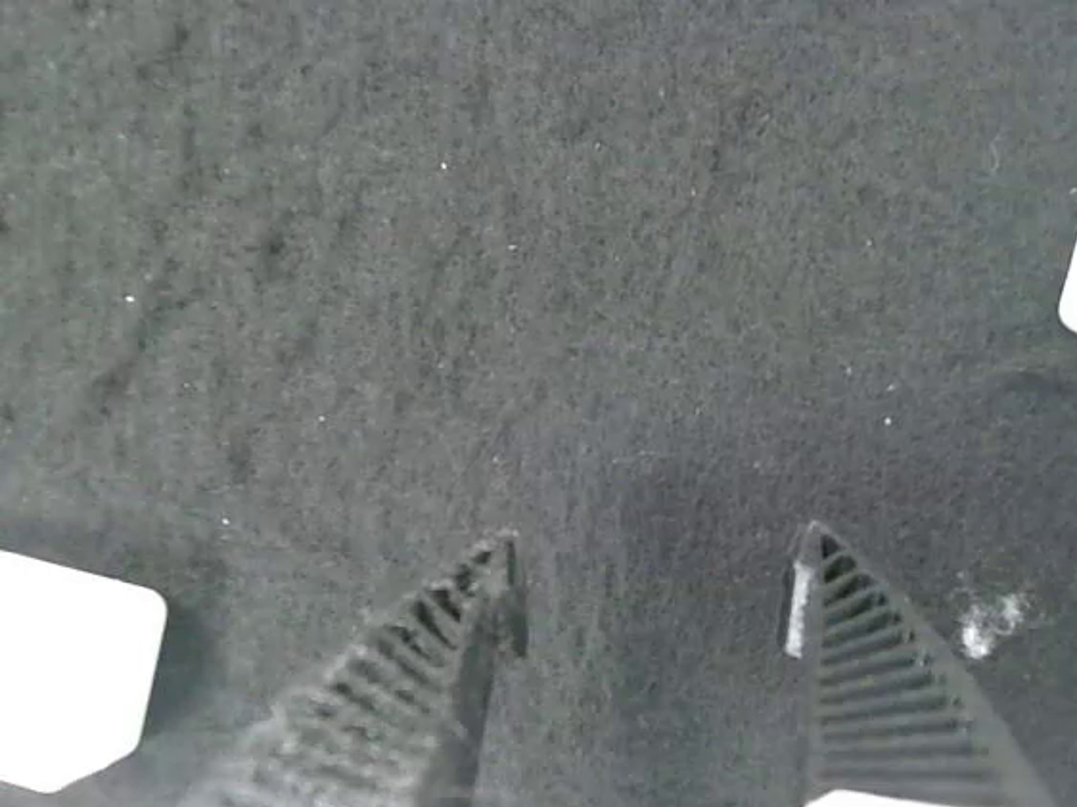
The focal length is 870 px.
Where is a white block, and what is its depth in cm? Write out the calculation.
Pixel: (68, 671)
Opposite edges: (84, 572), (84, 777)
Span in pixels = 777 - 572 = 205 px
Actual span ≈ 3.5 cm
Distance from the camera = focal length * actual span / span in pixels = 870 * 3.5 / 205 = 14.9 cm
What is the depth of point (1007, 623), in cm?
14.1
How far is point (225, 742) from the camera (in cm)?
15.2
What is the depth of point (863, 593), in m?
0.11
